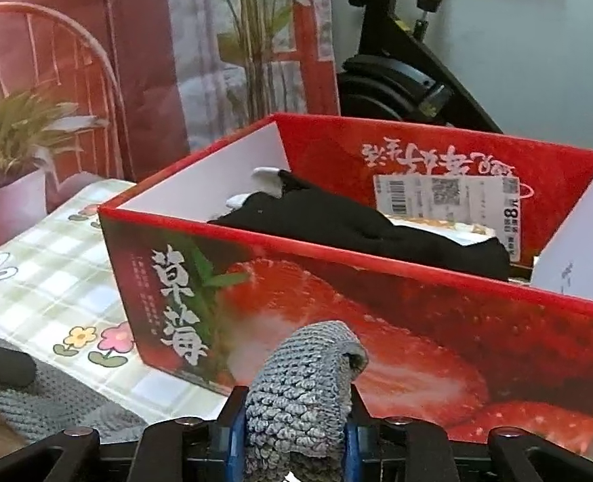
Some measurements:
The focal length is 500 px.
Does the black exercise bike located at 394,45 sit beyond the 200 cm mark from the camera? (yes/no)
no
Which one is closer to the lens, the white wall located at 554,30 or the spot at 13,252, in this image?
the spot at 13,252
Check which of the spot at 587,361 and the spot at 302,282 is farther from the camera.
the spot at 302,282
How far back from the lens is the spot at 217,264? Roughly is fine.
27 cm
